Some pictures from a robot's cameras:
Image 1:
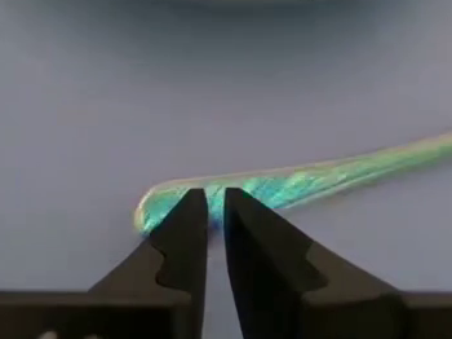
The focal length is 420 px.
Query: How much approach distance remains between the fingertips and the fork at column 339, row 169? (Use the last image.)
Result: Roughly 0.9 inches.
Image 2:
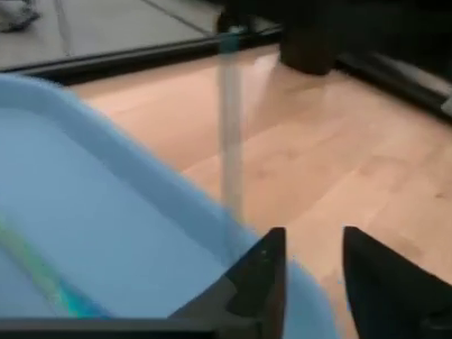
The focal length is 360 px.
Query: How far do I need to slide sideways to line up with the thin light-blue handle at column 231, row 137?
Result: Close to 2.2 inches left.
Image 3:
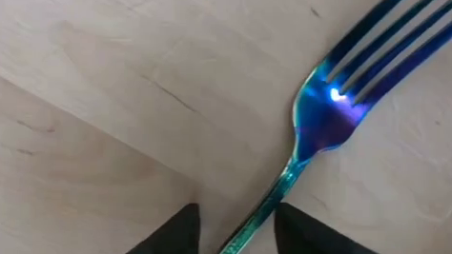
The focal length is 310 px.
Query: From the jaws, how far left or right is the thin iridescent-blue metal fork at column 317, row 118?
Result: Approximately 1.2 inches right.
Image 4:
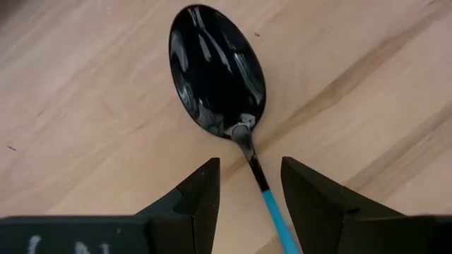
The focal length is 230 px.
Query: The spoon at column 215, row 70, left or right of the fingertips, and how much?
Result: About 0.6 inches left.
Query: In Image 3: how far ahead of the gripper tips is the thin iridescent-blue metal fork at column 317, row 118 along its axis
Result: 0.5 inches along the approach axis.
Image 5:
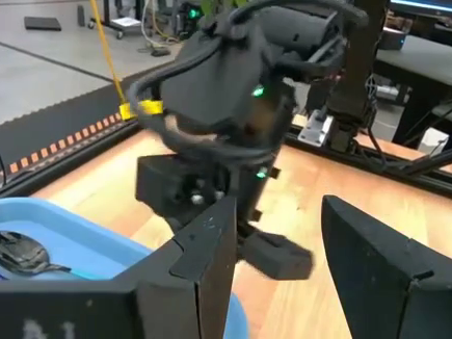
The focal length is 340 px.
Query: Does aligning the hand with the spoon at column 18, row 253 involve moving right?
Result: no
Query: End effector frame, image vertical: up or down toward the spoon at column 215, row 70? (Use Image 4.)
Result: Up, in its own frame.
